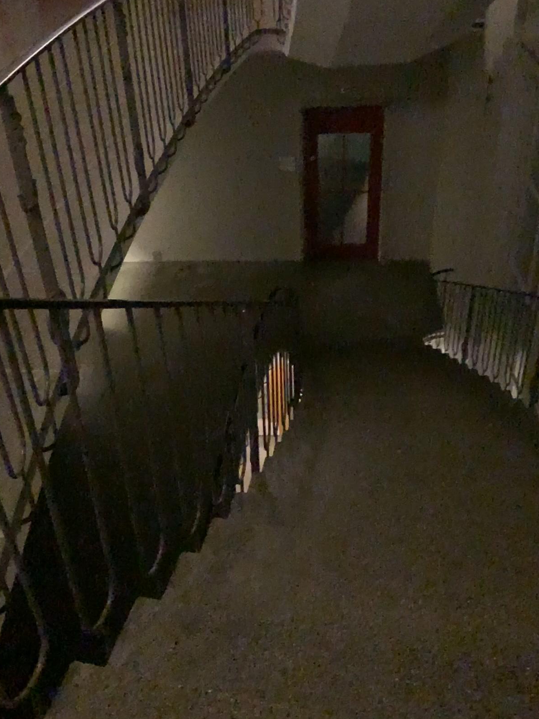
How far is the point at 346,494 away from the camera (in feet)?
9.69

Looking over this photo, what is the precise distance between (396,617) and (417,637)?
4.6 inches

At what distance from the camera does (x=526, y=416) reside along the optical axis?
4.63 m

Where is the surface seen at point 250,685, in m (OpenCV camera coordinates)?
(-0.04, 0.69, 1.56)

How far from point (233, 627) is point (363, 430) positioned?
2.50 m

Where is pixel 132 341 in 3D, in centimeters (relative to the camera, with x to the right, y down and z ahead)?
(-41, -5, 214)

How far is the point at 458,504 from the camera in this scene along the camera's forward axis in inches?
116

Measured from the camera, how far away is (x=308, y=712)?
145 centimetres

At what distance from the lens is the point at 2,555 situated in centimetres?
152

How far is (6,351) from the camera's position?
1.32m

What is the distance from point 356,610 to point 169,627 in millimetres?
494

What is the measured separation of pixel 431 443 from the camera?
391 cm

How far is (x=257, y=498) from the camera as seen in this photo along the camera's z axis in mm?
2849

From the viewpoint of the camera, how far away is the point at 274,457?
3529 millimetres

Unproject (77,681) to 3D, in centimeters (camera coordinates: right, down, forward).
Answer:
(-39, 65, 151)
